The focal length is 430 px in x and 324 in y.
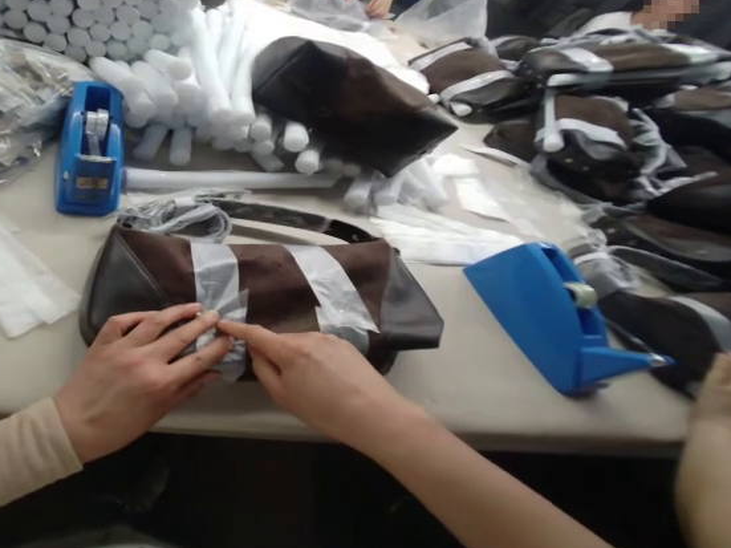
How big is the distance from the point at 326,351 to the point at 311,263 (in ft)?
0.47

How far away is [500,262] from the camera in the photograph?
0.68m

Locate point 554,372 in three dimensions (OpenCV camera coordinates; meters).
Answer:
(0.195, 0.141, 0.624)

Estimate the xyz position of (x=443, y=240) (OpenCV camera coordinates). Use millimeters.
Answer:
(106, -69, 702)

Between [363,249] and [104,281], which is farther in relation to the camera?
[363,249]

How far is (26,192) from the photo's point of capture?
37.6 cm

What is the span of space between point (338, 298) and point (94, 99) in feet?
1.36

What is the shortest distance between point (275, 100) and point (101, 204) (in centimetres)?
30.3

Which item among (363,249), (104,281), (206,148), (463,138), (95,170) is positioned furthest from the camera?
(463,138)

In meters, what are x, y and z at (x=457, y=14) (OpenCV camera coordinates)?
(0.348, -1.257, 1.593)

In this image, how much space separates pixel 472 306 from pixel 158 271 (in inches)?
16.96

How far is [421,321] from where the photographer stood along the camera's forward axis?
455 millimetres

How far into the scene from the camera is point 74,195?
1.215 feet

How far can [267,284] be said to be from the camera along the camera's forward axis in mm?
399

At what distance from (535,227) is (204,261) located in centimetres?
66.8

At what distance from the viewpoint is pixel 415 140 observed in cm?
61.3

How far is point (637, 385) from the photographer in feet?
2.29

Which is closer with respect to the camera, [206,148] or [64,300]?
[64,300]

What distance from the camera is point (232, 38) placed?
1.873 ft

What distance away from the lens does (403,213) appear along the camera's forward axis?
2.308ft

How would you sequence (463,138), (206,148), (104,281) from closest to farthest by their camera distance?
(104,281), (206,148), (463,138)

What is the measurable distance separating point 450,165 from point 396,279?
0.51 metres
